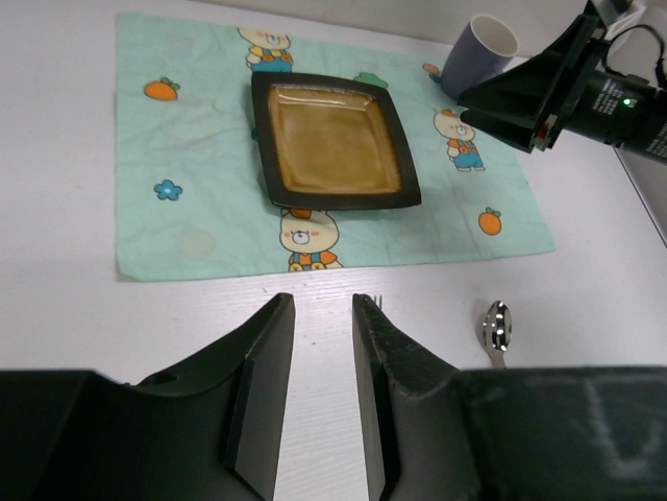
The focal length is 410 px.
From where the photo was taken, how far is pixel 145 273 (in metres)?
0.38

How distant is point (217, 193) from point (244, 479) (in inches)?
15.61

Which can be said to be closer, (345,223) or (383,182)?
(345,223)

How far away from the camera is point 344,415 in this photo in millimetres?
391

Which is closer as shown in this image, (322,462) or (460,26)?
(322,462)

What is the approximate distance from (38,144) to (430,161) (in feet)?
1.50

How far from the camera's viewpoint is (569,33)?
1.169 ft

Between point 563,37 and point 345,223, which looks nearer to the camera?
point 563,37

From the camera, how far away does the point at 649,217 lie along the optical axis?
0.70 m

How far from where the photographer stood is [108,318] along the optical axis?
0.36 meters

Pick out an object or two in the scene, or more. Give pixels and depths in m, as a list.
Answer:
- mint-green cloth [187, 208]: 0.421 m

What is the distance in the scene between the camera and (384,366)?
0.265 feet

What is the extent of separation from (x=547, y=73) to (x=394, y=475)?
0.41 m

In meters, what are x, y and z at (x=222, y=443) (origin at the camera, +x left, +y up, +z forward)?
(0.017, -0.028, 0.060)

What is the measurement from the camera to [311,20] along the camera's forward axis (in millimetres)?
607

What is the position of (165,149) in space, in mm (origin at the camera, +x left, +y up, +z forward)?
(186, 116, 440)

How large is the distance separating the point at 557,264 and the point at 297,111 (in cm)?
41.3

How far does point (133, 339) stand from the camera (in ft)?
1.17
